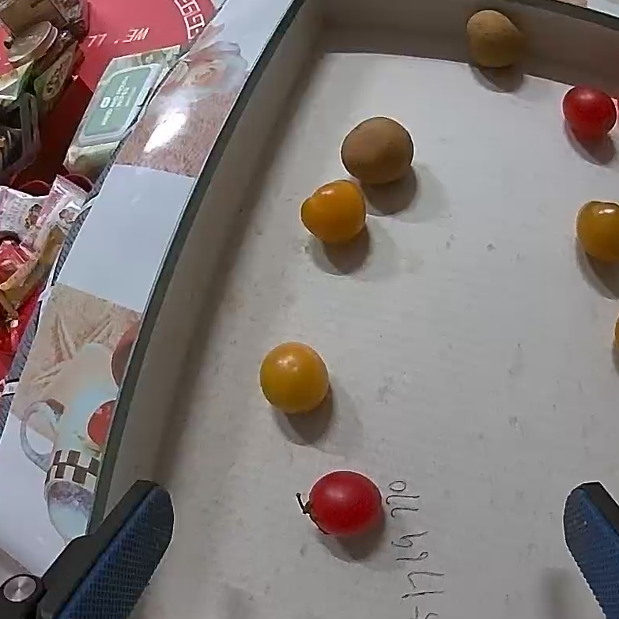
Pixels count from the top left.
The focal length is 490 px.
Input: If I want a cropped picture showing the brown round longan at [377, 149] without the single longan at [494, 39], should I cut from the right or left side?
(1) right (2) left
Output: (1) right
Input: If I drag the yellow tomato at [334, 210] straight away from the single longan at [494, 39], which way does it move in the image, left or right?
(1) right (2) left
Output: (2) left
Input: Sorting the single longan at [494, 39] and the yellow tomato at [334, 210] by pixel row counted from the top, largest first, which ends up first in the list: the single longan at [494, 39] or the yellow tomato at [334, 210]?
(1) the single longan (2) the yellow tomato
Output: (2) the yellow tomato
